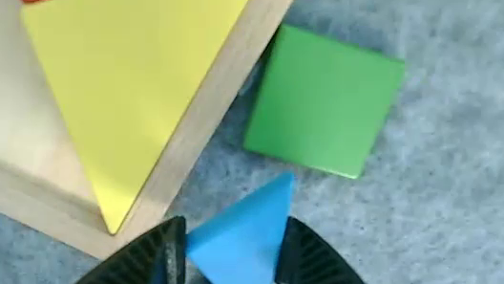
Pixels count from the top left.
Operator: Consider the green square. Is the blue triangle located at [244, 241] to its right or its left in the image?
Robot: Left.
Operator: Taking the yellow triangle located at [131, 64] as the starting point, is the blue triangle located at [244, 241] up or down in the frame?
Robot: Down.
Operator: The yellow triangle located at [131, 64] is fixed in place; which horizontal direction should the blue triangle located at [244, 241] be shifted to reach it?
Robot: Left.
Operator: Answer down or up: on screen, which way is the blue triangle located at [244, 241] from the green square?
Robot: Down.
Operator: Considering the gripper fingers open to 3 inches, is the green square narrow enough to fit between them?
Robot: Yes.
